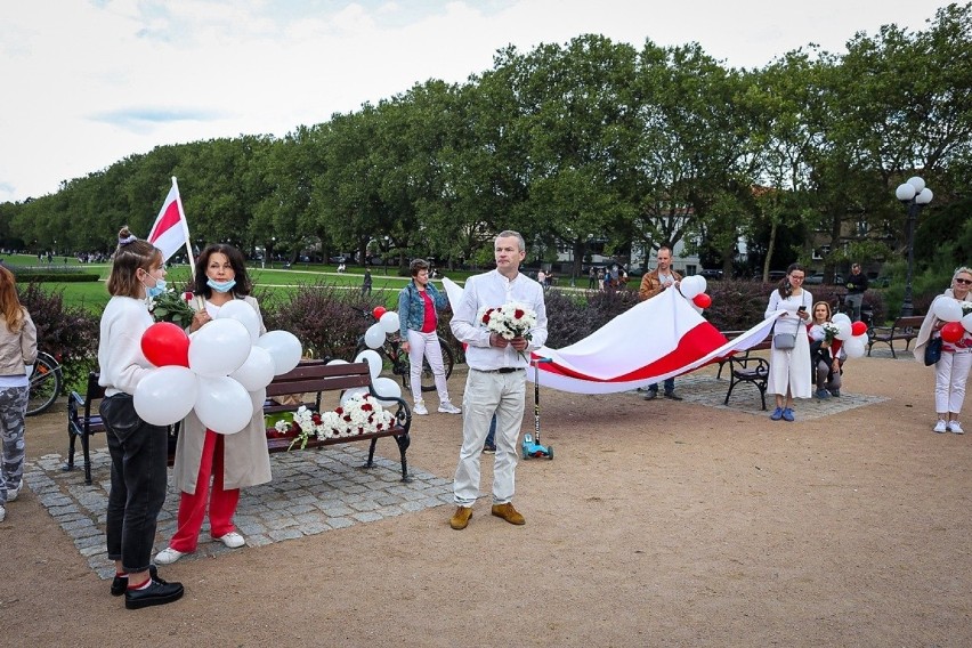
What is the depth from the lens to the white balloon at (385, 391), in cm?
644.1
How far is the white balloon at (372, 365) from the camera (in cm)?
710.2
